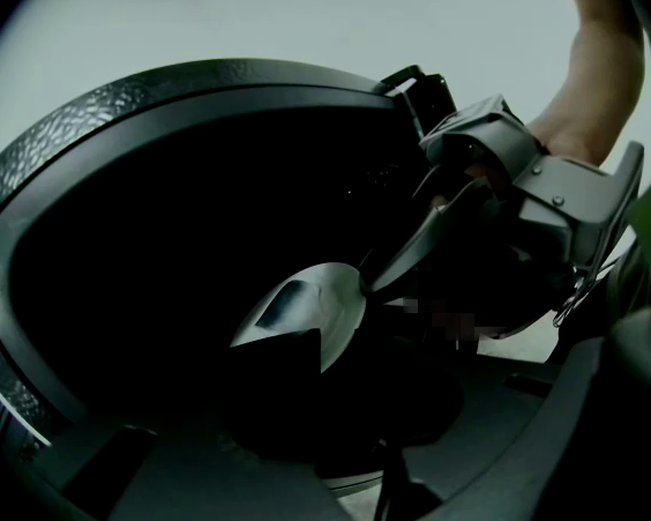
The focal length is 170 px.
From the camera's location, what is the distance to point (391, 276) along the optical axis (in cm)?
11.8

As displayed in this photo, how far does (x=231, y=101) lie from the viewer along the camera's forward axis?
0.150ft

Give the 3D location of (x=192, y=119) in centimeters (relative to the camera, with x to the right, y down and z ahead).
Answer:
(-4.5, -4.5, 3.9)

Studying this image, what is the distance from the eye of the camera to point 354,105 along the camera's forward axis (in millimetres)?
96

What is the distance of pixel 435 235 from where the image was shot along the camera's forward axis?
0.10m

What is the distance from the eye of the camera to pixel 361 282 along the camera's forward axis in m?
0.13

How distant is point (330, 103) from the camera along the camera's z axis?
80 mm

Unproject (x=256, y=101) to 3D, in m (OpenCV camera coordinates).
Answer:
(-0.029, -0.064, 0.052)

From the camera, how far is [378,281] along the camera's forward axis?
122 millimetres

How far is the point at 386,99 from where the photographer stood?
5.14 inches

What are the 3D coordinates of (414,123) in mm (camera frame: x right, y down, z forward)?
(119, -184, 177)

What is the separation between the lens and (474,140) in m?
0.07
